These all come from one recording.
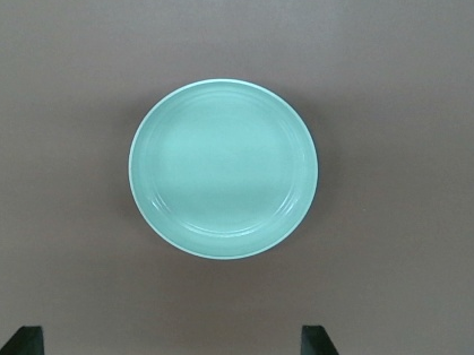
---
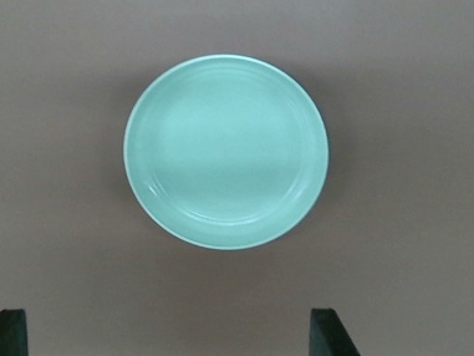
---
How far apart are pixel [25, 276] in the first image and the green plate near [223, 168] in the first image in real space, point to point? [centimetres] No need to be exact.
28 centimeters
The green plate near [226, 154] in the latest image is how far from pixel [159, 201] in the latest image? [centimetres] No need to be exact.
8 centimeters
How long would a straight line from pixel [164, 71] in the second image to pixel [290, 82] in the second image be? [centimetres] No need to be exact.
12 centimeters
